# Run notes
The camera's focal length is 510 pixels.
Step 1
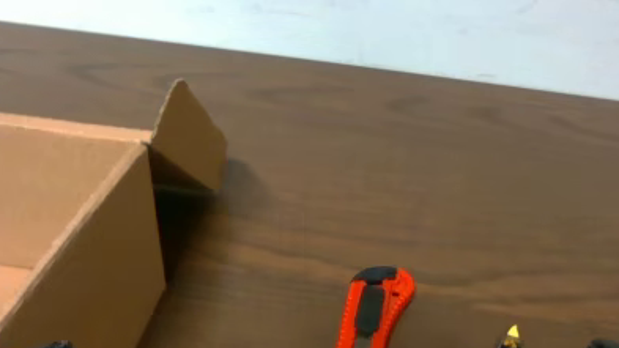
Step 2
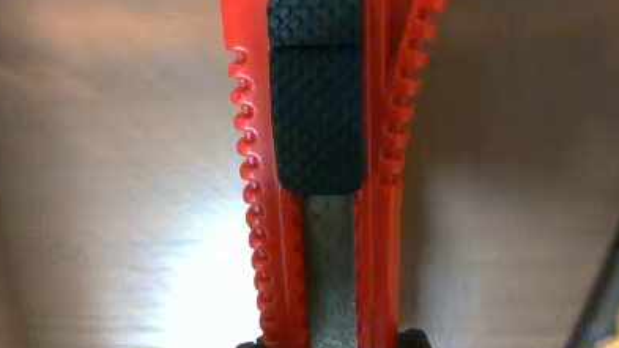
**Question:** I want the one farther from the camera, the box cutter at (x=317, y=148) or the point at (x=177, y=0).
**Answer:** The point at (x=177, y=0), I'd say.

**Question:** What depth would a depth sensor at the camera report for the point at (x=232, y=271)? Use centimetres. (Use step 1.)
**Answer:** It's 31.4 cm away.

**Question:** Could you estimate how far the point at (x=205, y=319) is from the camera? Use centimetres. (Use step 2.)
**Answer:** Roughly 16.1 cm from the viewpoint.

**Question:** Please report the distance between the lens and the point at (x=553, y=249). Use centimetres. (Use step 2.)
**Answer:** The point at (x=553, y=249) sits about 13.9 cm away.

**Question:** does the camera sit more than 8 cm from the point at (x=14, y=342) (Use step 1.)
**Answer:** Yes

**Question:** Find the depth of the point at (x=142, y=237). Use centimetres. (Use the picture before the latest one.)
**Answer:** Somewhere near 25.5 cm.

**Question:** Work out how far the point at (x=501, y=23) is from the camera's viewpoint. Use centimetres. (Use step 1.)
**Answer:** Maybe 51.7 cm.

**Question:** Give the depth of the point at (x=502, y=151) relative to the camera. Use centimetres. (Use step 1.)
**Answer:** 45.2 cm, roughly.

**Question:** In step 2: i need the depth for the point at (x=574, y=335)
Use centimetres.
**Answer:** That's 14.2 cm.

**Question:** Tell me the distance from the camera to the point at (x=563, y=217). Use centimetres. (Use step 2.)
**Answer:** It's roughly 13.7 cm from the lens.

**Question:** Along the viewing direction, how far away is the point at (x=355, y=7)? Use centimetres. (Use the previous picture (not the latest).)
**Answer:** Depth: 53.7 cm.

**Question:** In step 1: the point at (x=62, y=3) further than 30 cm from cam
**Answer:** Yes

